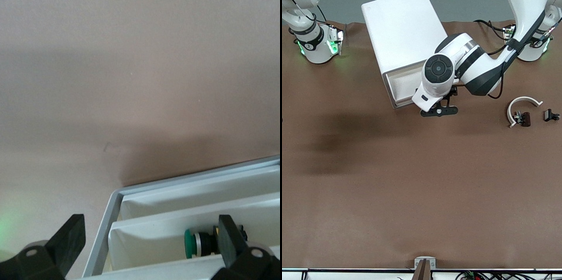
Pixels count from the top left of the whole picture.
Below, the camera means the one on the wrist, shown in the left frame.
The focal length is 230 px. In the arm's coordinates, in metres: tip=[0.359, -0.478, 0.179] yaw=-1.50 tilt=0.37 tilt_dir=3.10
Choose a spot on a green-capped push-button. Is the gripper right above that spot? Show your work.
Green-capped push-button: pixel (194, 244)
Where the gripper would land: (163, 128)
Offset right in the picture ≈ 0.041 m
Offset up in the picture ≈ -0.112 m
Picture right, in the arm's axes = (cos(yaw), sin(yaw)) = (cos(-1.50), sin(-1.50)) = (0.071, -0.997)
Picture up, in the arm's axes = (-sin(yaw), cos(yaw)) = (0.997, 0.071)
Move = offset right * picture right + offset up * picture up = 0.041 * (0.071, -0.997) + (-0.112) * (0.997, 0.071) = (-0.109, -0.049) m
Goal = tip + move = (0.359, -0.478) + (-0.109, -0.049) = (0.250, -0.527) m
Length of the move = sqrt((-0.109)^2 + (-0.049)^2) = 0.120 m
Lined up (within 0.02 m)? 0.120 >= 0.02, so no
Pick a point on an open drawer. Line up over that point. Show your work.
Open drawer: pixel (210, 212)
Where the gripper would land: (163, 128)
Offset right in the picture ≈ 0.062 m
Offset up in the picture ≈ -0.078 m
Picture right, in the arm's axes = (cos(yaw), sin(yaw)) = (cos(-1.50), sin(-1.50)) = (0.071, -0.997)
Picture up, in the arm's axes = (-sin(yaw), cos(yaw)) = (0.997, 0.071)
Move = offset right * picture right + offset up * picture up = 0.062 * (0.071, -0.997) + (-0.078) * (0.997, 0.071) = (-0.073, -0.067) m
Goal = tip + move = (0.359, -0.478) + (-0.073, -0.067) = (0.286, -0.545) m
Length of the move = sqrt((-0.073)^2 + (-0.067)^2) = 0.099 m
Lined up to begin with (within 0.02 m)? 0.099 >= 0.02, so no
